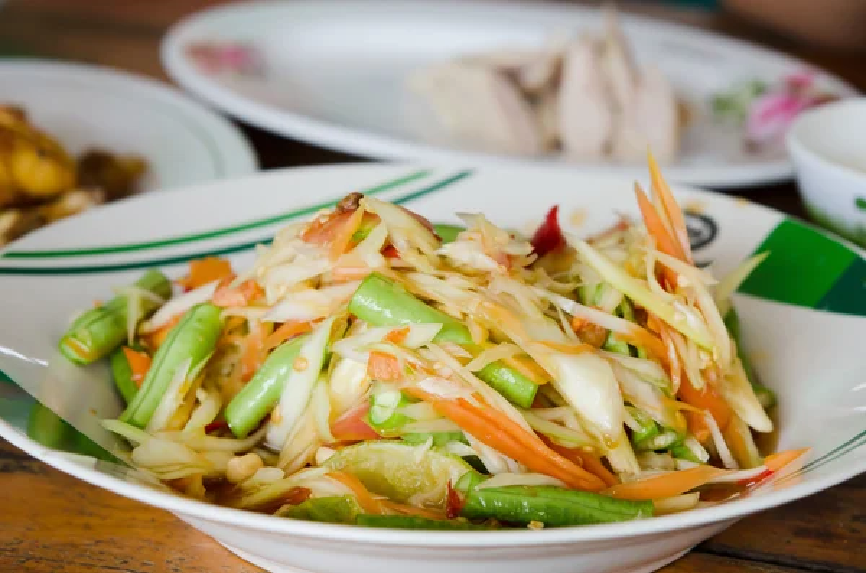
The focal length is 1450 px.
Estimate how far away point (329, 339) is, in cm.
35.2
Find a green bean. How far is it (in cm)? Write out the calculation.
Pixel: (546, 505)
Endpoints: (465, 498), (651, 513)
Apparent size = sqrt((651 - 465)^2 + (513 - 498)^2) = 187 px
True size ≈ 4.2 cm
Distance from the camera = focal length * true size / apparent size = 1450 * 4.2 / 187 = 32.6 cm
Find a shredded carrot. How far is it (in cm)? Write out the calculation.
Pixel: (510, 439)
Endpoints: (410, 387), (601, 488)
Apparent size = sqrt((601 - 410)^2 + (488 - 387)^2) = 216 px
True size ≈ 5.0 cm
Distance from the camera = focal length * true size / apparent size = 1450 * 5.0 / 216 = 33.6 cm
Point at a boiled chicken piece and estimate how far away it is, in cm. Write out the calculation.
Pixel: (481, 108)
Endpoints: (423, 74), (543, 146)
Apparent size = sqrt((543 - 423)^2 + (146 - 74)^2) = 140 px
True size ≈ 6.2 cm
Distance from the camera = focal length * true size / apparent size = 1450 * 6.2 / 140 = 64.2 cm
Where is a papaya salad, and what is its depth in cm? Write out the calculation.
Pixel: (440, 371)
Endpoints: (65, 354), (770, 394)
Apparent size = sqrt((770 - 65)^2 + (394 - 354)^2) = 706 px
True size ≈ 17.1 cm
Distance from the camera = focal length * true size / apparent size = 1450 * 17.1 / 706 = 35.1 cm
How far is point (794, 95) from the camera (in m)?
0.690
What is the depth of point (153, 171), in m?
0.577
